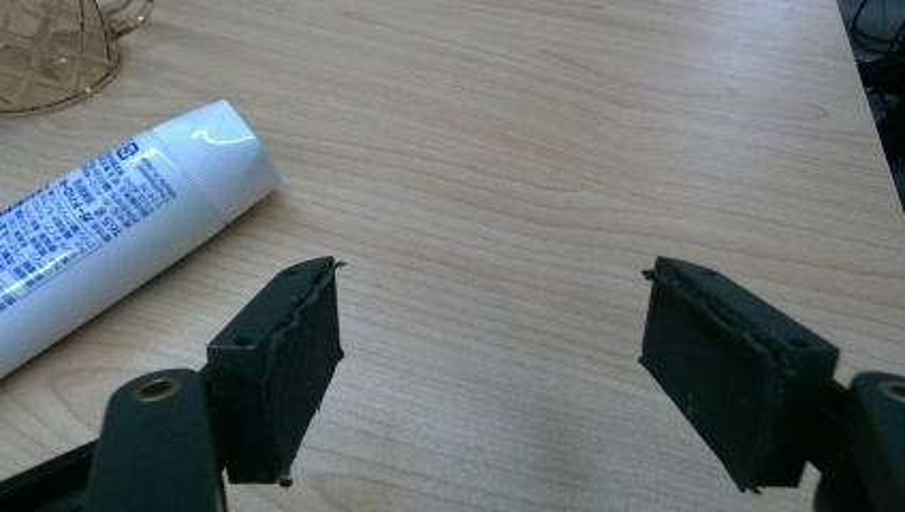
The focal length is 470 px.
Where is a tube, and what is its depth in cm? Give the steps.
Location: (120, 218)
Endpoints: (72, 172), (144, 281)
Size in the image = sqrt((144 - 72)**2 + (281 - 172)**2) = 131 px
Real size ~ 3.8 cm
Depth = focal length * real size / size in the image = 470 * 3.8 / 131 = 13.6 cm
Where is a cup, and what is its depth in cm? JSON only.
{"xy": [60, 35], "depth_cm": 19.7}
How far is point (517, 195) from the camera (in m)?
0.187
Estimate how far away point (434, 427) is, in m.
0.135
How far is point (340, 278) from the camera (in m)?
0.163
